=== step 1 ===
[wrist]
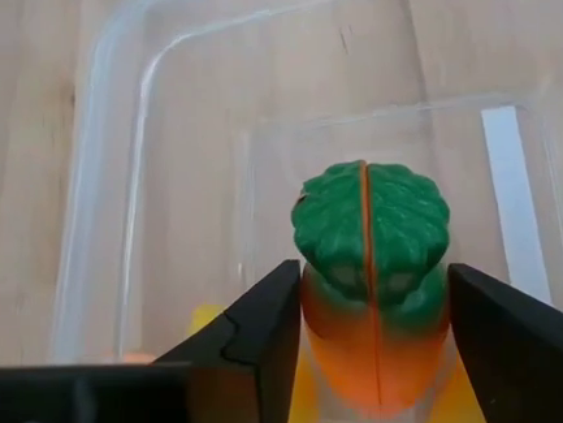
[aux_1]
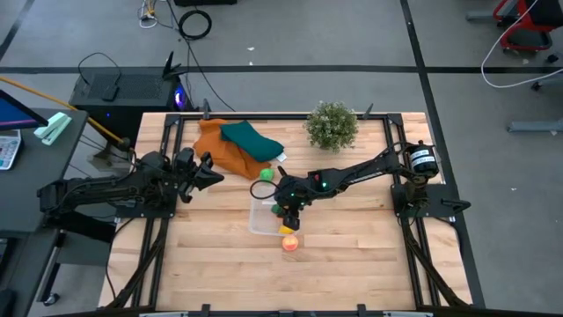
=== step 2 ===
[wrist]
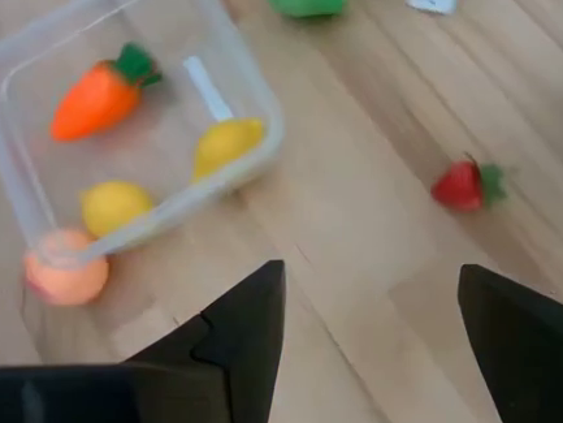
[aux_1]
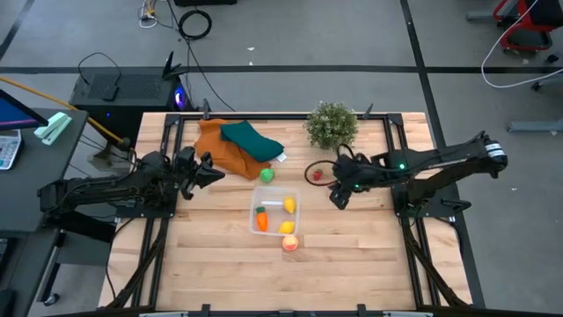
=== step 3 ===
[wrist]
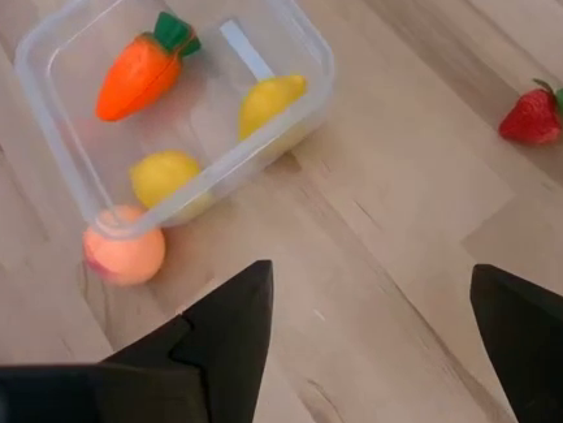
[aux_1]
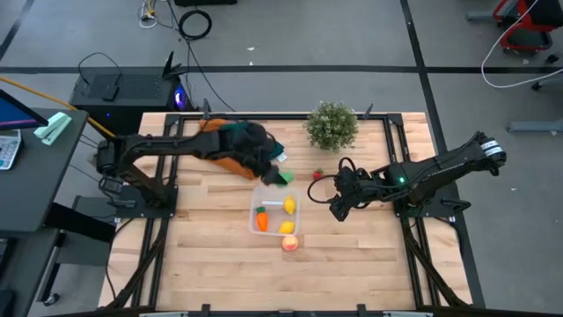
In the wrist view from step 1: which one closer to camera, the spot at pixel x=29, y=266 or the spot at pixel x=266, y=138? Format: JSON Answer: {"answer": "spot at pixel x=266, y=138"}
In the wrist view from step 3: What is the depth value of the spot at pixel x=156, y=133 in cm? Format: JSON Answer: {"answer_cm": 33.5}
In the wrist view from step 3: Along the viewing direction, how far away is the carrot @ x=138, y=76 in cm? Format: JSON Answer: {"answer_cm": 30.4}
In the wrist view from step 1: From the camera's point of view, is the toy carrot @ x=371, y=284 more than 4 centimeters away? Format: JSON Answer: {"answer": true}
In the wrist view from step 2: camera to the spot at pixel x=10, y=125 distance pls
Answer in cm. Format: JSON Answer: {"answer_cm": 29.9}
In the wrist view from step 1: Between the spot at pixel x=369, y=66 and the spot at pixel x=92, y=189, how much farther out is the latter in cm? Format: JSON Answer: {"answer_cm": 4.3}
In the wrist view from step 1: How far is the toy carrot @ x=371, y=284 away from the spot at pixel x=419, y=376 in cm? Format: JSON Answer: {"answer_cm": 3.0}
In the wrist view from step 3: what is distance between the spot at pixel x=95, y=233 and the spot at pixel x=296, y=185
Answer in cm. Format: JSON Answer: {"answer_cm": 13.1}
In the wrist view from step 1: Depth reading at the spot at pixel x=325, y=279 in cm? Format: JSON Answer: {"answer_cm": 8.7}
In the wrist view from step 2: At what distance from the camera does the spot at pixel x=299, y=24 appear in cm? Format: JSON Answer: {"answer_cm": 34.0}
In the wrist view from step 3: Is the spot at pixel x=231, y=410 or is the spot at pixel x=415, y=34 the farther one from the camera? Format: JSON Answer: {"answer": "spot at pixel x=415, y=34"}
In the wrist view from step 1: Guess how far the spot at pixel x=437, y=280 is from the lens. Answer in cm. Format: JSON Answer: {"answer_cm": 8.7}
